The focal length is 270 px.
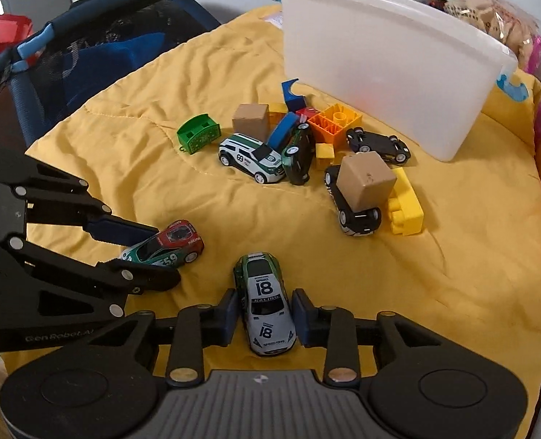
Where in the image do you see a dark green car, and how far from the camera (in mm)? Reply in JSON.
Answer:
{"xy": [297, 155], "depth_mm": 211}

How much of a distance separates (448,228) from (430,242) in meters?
0.03

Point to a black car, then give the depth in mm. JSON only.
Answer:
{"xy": [355, 217], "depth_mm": 187}

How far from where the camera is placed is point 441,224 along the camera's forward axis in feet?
0.66

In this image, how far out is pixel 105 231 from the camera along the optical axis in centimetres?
14.8

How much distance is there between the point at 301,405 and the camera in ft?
0.15

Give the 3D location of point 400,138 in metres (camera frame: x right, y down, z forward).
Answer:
(0.141, -0.090, 0.261)

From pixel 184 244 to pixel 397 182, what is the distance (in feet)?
0.54

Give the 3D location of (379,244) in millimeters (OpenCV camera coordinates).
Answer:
(82, 18, 190)

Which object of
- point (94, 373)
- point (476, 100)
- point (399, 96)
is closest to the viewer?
point (94, 373)

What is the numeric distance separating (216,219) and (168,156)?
0.09 metres

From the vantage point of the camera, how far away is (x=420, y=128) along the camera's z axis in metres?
0.24

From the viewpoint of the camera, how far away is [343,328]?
7.9 centimetres

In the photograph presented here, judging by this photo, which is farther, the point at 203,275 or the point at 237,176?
the point at 237,176

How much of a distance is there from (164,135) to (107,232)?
14.8 centimetres

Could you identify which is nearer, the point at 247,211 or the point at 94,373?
the point at 94,373

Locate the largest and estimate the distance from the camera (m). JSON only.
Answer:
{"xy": [406, 203], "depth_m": 0.185}

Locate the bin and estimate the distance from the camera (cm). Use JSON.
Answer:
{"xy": [389, 65], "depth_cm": 21.6}

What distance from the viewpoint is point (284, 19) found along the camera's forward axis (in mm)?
257

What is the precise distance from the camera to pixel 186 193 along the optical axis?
21.9cm

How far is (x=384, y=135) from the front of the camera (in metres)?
0.26
